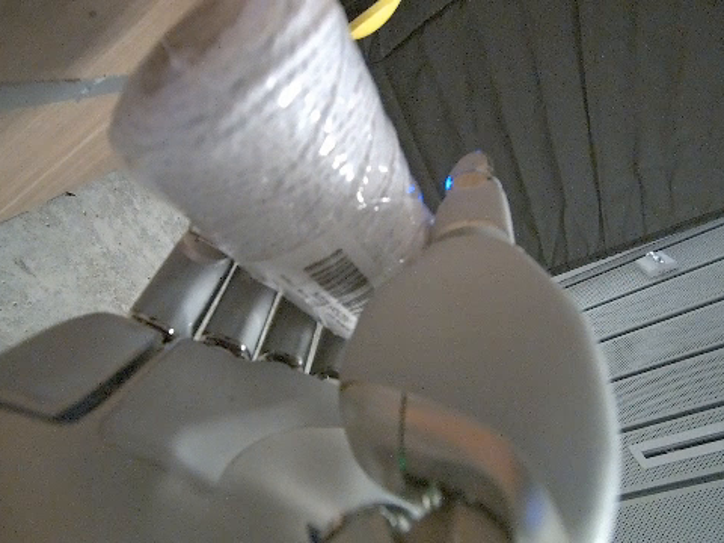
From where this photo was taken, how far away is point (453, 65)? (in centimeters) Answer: About 76.8cm
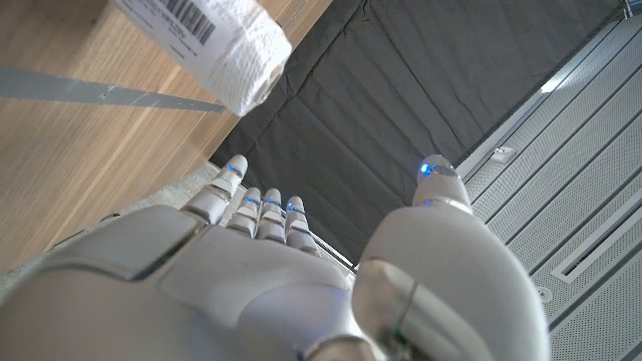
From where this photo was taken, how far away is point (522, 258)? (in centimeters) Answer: About 128.3cm
